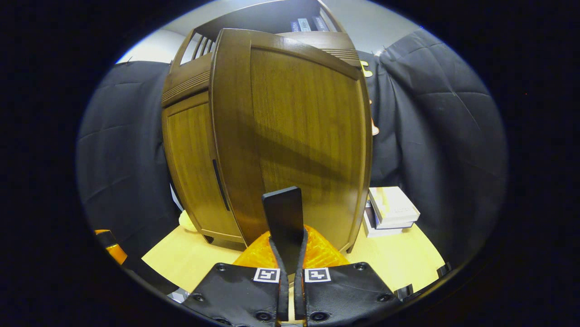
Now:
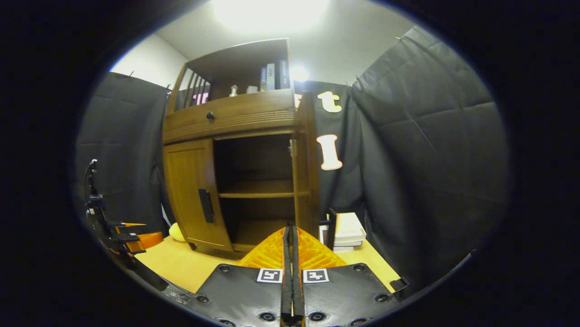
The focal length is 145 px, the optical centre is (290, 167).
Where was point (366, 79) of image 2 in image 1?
[396, 50]
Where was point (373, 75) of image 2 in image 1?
[404, 47]
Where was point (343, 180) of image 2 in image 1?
[378, 149]
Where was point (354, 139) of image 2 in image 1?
[388, 106]
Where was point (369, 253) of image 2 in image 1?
[417, 236]
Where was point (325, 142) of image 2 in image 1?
hidden
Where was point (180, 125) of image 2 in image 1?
[186, 76]
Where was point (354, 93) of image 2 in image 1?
[383, 61]
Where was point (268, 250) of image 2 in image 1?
on the gripper
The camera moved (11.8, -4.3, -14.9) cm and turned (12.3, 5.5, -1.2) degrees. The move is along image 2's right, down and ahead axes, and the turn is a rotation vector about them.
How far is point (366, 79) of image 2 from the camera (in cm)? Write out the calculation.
Same point in image 1: (396, 50)
Lens distortion: too large to triangulate
Estimated depth ≈ 84.8 cm
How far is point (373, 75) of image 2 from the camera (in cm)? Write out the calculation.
Same point in image 1: (404, 47)
Lens distortion: too large to triangulate
Estimated depth ≈ 74.7 cm
